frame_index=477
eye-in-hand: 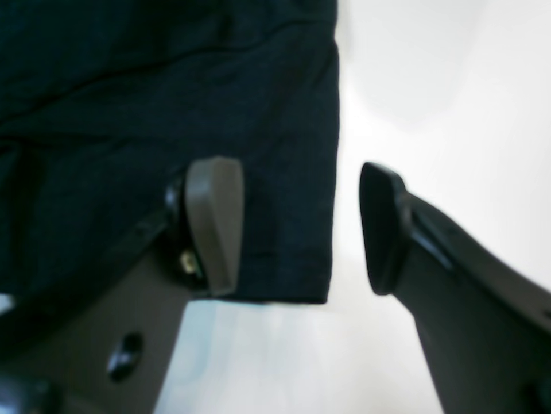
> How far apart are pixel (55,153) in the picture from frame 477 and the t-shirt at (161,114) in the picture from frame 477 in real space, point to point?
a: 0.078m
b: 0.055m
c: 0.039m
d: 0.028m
b
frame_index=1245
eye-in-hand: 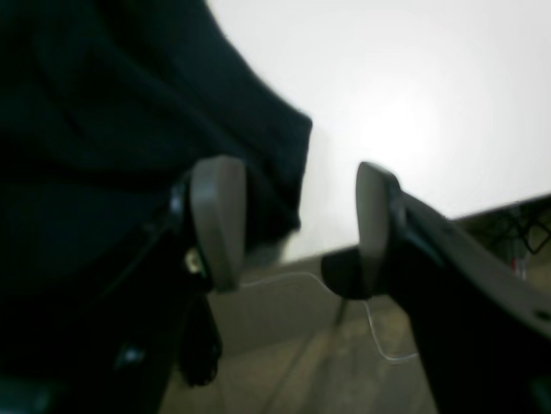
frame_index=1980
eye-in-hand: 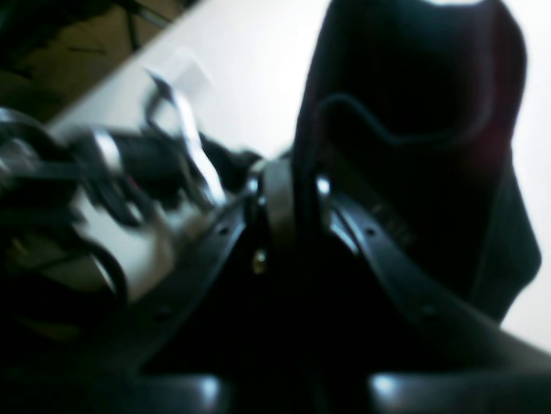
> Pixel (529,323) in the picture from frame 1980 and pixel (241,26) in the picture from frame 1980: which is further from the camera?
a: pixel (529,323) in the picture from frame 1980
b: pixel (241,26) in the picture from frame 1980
b
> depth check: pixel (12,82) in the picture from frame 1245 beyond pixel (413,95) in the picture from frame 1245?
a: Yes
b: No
b
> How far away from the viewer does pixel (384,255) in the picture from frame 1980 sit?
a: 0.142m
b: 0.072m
b
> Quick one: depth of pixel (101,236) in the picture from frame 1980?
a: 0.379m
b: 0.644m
a
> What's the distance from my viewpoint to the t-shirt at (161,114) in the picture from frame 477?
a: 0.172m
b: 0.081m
a
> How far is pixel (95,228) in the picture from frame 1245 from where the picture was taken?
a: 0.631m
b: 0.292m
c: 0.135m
c
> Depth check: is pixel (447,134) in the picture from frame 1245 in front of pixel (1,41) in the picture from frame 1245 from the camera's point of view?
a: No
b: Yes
a
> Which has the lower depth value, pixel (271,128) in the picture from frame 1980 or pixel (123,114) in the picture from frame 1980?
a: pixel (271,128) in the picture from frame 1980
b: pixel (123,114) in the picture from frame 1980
a
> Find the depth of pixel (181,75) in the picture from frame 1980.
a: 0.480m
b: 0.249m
a
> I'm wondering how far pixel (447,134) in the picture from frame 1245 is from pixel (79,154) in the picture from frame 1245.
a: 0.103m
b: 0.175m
b
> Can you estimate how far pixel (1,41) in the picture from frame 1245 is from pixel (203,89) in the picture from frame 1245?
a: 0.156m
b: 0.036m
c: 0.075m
c
